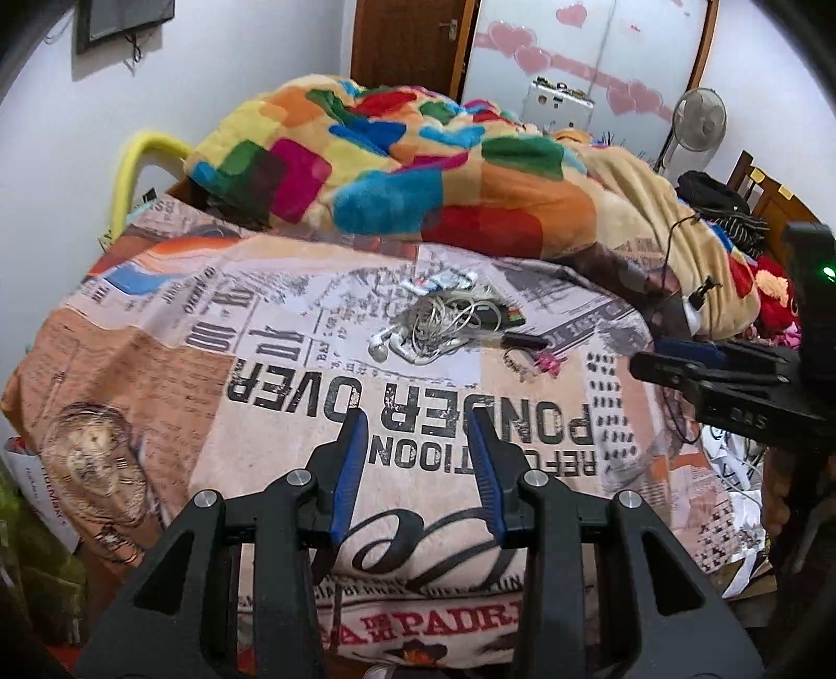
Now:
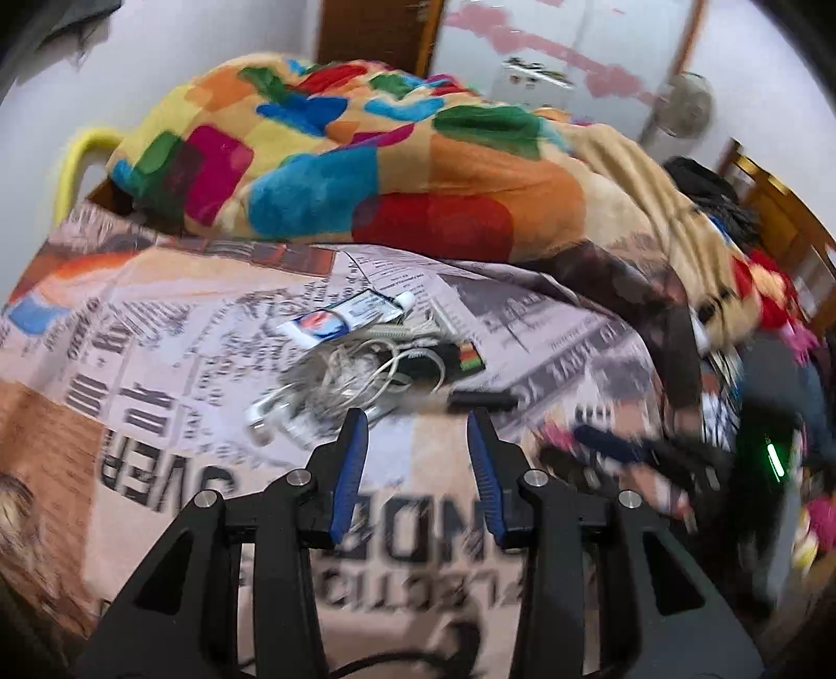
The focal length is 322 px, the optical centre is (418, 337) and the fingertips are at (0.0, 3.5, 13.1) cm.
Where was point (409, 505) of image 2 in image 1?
[481, 401]
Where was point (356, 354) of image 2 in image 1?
[446, 305]
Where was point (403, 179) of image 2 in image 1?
[460, 195]
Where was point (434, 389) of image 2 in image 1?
[494, 330]
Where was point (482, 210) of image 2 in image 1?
[519, 220]
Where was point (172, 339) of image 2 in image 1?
[297, 297]
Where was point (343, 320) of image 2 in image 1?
[437, 283]
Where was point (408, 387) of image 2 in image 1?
[480, 326]
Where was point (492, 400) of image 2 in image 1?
[531, 340]
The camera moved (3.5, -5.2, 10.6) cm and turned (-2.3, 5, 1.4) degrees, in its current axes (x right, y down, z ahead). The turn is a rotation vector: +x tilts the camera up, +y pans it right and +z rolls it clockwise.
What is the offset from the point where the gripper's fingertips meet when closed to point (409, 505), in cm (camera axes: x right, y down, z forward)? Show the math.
In image 1: (481, 401)
Lens distortion: too large to triangulate
Depth by eye ≈ 16.0 cm
Right of the camera ≈ -0.5 cm
Down from the camera ≈ 9.3 cm
Offset = (right, down, depth) - fingertips = (-0.5, 9.3, 16.0) - (0.0, 3.5, 13.1) = (-0.5, 5.8, 2.9) cm
Between the fingers? no
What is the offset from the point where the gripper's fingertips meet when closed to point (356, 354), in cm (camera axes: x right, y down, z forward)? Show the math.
In image 1: (446, 305)
Lens distortion: small
With the camera's turn undone = (446, 305) rotated by (2.3, -5, -1.4) degrees = (417, 292)
Disparity in y = 292 - 354 = -62 px
Pixels from centre = 292 - 337 = -45 px
Depth = (focal length × move down - pixels from centre × move ahead) / disparity = (322 × (-5.2) - (-45) × 10.6) / (-62) = (-1674.4 - (-477)) / (-62) = -1197.4 / (-62) = 19.3 cm
Right of the camera = (x - centre x) × depth / focal length = (356 - 418) × 19.3 / 322 = -3.7 cm
Down from the camera = (y - centre y) × depth / focal length = (354 - 337) × 19.3 / 322 = 1.0 cm
Offset = (right, down, depth) - fingertips = (-3.7, 1.0, 19.3) - (0.0, 3.5, 13.1) = (-3.7, -2.5, 6.2) cm
Between the fingers? no
